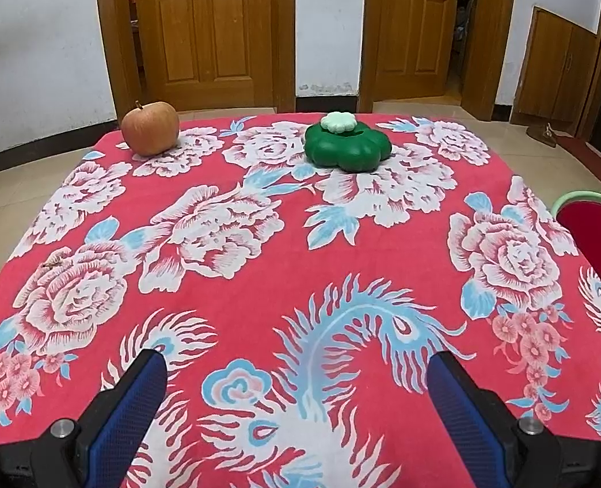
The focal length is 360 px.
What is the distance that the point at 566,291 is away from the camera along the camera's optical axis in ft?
0.76

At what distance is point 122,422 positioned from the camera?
0.07m

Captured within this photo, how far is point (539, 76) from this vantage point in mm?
1834

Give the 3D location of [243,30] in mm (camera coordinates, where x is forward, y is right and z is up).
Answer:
(1702, -317, 1197)

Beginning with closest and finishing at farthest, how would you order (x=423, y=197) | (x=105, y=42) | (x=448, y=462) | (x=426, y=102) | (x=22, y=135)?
(x=448, y=462) → (x=423, y=197) → (x=105, y=42) → (x=22, y=135) → (x=426, y=102)

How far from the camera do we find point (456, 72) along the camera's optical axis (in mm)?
2401

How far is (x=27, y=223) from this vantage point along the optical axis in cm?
121.1

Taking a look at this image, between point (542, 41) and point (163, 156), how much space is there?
249.9 centimetres

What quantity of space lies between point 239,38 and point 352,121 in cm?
176.4

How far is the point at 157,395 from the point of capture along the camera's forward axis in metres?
0.10

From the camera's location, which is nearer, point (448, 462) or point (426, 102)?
point (448, 462)

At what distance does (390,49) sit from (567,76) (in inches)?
54.08

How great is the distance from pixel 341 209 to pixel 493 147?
1.87 m

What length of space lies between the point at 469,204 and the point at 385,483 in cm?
26.2

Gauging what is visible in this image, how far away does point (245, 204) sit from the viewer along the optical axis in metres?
0.31

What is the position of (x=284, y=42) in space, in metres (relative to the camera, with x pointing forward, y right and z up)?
(1.604, -0.083, 1.030)

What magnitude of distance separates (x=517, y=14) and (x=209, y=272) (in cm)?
242.1

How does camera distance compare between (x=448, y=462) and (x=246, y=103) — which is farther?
(x=246, y=103)

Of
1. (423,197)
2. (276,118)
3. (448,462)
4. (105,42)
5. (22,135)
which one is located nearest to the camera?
(448,462)

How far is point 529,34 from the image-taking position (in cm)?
164.3

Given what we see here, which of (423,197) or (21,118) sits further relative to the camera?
(21,118)

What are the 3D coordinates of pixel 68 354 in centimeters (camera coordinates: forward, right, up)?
(18.6, -15.2, -7.1)

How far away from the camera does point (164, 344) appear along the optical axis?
19.9cm
